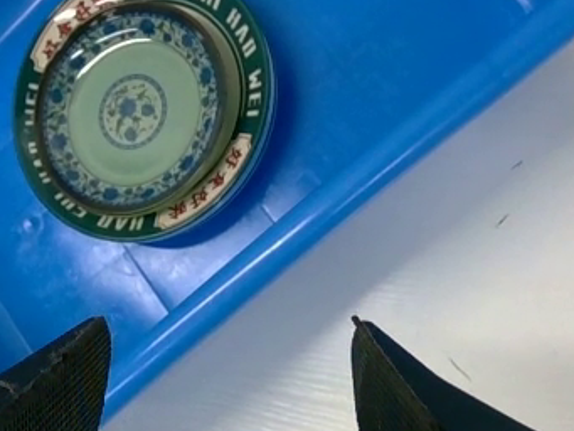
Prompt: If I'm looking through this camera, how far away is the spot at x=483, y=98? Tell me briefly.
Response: Depth: 0.292m.

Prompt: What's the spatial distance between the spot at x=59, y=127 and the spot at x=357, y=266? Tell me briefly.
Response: About 0.235m apart.

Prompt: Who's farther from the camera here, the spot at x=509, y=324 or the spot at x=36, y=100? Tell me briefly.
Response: I'd go with the spot at x=36, y=100.

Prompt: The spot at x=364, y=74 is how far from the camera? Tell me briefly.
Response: Roughly 0.446m from the viewpoint.

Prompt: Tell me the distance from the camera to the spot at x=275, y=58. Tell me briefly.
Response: Its depth is about 0.469m.

